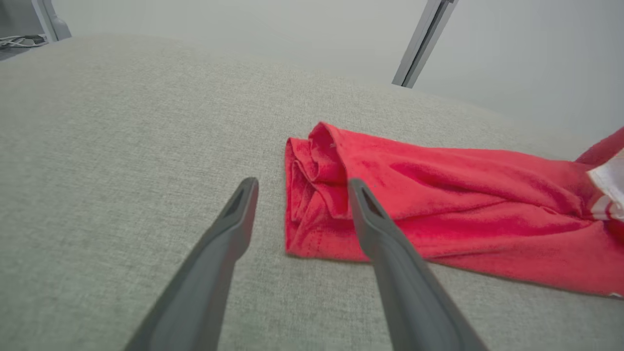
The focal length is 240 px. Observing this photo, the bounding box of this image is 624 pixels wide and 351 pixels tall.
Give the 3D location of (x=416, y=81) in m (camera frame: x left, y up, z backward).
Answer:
(-0.295, 0.247, -0.663)

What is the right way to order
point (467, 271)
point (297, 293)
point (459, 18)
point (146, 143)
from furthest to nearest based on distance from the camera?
point (459, 18)
point (146, 143)
point (467, 271)
point (297, 293)

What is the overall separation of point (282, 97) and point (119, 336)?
231mm

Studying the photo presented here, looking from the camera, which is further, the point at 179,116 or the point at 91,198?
the point at 179,116

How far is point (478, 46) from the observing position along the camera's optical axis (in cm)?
58.1

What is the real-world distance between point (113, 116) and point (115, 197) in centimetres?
9.2

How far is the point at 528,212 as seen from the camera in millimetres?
181

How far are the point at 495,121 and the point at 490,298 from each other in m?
0.279

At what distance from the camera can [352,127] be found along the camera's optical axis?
242 millimetres

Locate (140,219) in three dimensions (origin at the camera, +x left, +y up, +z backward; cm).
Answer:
(10.1, -3.0, -13.9)

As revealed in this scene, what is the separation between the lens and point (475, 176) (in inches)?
7.26

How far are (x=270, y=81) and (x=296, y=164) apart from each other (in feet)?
0.516

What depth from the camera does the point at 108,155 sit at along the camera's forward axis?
0.166m

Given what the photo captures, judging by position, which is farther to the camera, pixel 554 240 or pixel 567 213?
pixel 567 213

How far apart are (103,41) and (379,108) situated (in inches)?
15.28

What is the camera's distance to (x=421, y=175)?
0.178 meters

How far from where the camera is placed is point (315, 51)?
62.7 cm

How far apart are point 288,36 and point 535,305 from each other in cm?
66.4

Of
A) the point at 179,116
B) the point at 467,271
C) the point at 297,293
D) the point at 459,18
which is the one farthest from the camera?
the point at 459,18

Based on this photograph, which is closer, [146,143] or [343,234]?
[343,234]

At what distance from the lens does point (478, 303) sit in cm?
13.9

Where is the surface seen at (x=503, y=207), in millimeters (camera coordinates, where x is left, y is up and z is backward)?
(-151, -31, -182)

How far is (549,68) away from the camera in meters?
0.580
